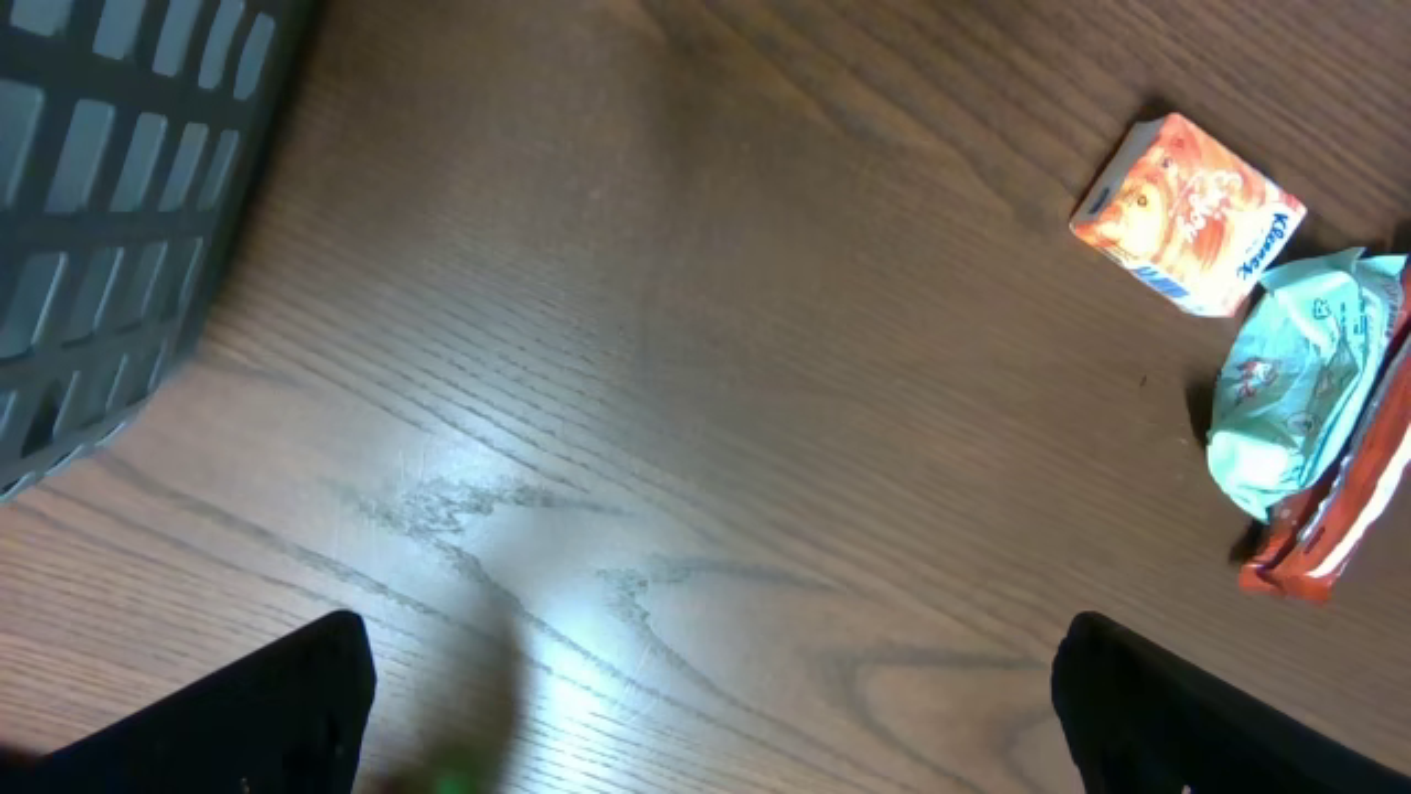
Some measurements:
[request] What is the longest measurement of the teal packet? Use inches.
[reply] 4.7 inches.
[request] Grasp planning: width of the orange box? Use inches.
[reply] 2.9 inches.
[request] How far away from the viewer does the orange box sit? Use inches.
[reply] 11.1 inches.
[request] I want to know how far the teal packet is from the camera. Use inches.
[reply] 12.0 inches.
